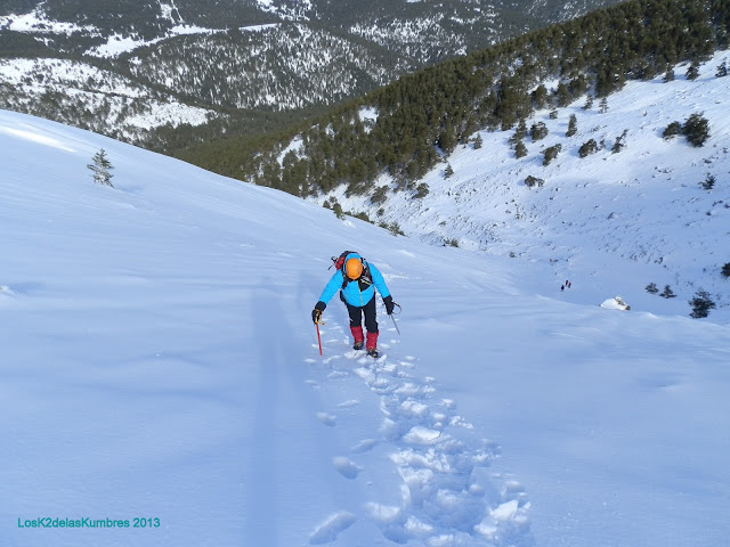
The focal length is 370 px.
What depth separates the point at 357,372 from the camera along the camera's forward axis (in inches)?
158

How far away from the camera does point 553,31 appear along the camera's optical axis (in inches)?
1468

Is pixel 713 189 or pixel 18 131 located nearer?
pixel 18 131

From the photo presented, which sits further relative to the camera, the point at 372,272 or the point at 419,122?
the point at 419,122

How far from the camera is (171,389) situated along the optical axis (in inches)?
115

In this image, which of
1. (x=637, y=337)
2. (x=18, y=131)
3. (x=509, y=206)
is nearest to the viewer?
(x=637, y=337)

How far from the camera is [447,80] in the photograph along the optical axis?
136 feet

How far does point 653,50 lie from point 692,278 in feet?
84.9

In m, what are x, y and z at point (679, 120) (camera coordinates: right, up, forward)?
(20.28, 9.90, 24.08)

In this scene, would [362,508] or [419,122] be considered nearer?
[362,508]

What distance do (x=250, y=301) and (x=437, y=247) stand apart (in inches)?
547

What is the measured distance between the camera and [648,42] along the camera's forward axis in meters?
30.7

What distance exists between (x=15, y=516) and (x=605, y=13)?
165 feet

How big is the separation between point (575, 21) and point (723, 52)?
14.8 meters

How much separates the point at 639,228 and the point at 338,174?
27963 mm

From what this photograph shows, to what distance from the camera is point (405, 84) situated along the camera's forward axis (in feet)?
149

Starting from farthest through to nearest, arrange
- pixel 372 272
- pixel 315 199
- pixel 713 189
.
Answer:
pixel 315 199, pixel 713 189, pixel 372 272

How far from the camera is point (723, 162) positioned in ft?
67.3

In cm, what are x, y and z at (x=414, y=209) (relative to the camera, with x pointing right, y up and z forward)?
(416, 540, 3127)

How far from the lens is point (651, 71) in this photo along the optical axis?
29562mm

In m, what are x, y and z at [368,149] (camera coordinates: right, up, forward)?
(0.44, 13.69, 41.28)

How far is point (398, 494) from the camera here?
7.25 ft

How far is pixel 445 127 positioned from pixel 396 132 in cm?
570
